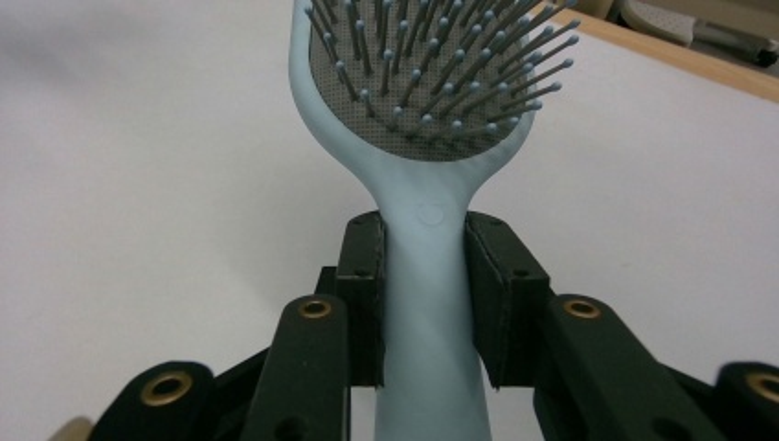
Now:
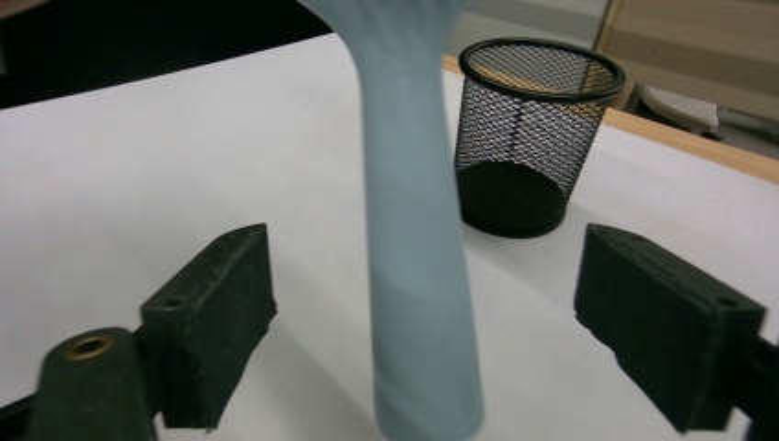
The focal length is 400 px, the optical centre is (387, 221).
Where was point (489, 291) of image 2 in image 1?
hidden
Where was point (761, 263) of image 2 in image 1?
[623, 128]
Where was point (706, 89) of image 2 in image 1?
out of view
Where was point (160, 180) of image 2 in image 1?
[70, 62]
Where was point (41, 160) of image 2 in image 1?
out of view
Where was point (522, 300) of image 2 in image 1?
hidden
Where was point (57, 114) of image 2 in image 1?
out of view
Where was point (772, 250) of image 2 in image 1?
[637, 118]
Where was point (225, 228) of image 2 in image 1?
[131, 102]
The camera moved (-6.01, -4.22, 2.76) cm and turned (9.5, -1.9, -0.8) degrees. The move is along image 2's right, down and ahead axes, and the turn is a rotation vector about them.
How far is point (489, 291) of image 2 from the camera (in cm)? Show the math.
Match in image 1: hidden, so can't triangulate
Depth by eye ~ 22.6 cm
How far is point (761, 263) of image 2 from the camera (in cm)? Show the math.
Match in image 1: (623, 128)
Lens distortion: small
With the camera's turn undone = (623, 128) rotated by (-9.5, 1.9, 0.8) degrees = (636, 198)
Shift in x = 636 - 761 = -125 px
Pixels from centre = 636 - 387 = 249 px
Depth = (focal length * move right - pixels from centre * move ahead) / shift = (400 * (-6.01) - 249 * 2.76) / (-125) = (-2404 - 687.24) / (-125) = -3091.24 / (-125) = 24.7 cm
